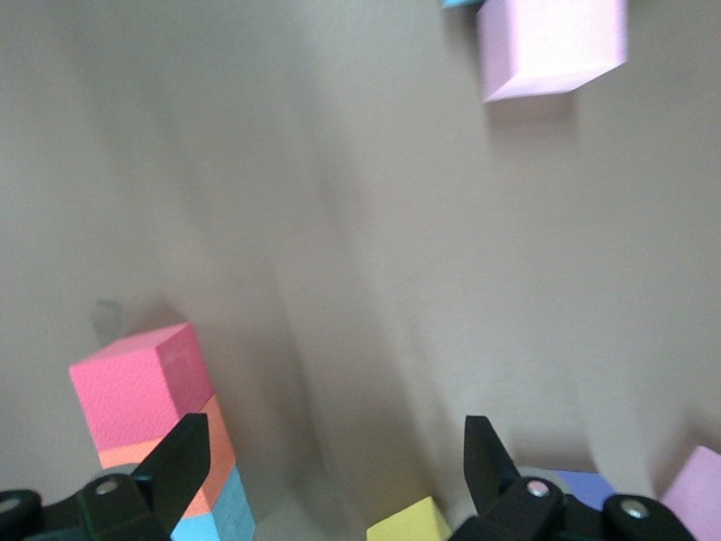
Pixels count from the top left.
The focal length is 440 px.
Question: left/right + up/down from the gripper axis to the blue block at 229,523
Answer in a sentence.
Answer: To center the blue block at 229,523 on the tool axis, the gripper moves 3.4 inches to the left and 5.1 inches down.

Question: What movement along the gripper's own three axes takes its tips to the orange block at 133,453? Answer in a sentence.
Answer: Seen from the gripper's frame, the fingertips reach the orange block at 133,453 by moving 5.5 inches to the left, 2.6 inches down and 4.5 inches forward.

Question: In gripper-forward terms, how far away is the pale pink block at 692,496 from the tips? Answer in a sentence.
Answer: Ignoring sideways offset, the pale pink block at 692,496 is ahead of the fingertips along the gripper's axis by 6.6 inches.

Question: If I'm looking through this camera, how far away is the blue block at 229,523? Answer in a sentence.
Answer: Measured from the camera, the blue block at 229,523 is 12.3 inches away.

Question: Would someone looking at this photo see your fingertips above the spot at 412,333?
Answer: No.

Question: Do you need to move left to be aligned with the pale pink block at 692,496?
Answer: no

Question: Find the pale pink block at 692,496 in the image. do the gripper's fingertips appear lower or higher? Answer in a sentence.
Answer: In the image, the gripper's fingertips appear higher than the pale pink block at 692,496.

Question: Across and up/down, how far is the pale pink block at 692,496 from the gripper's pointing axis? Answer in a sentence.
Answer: To center the pale pink block at 692,496 on the tool axis, the gripper moves 10.5 inches to the right and 5.0 inches down.

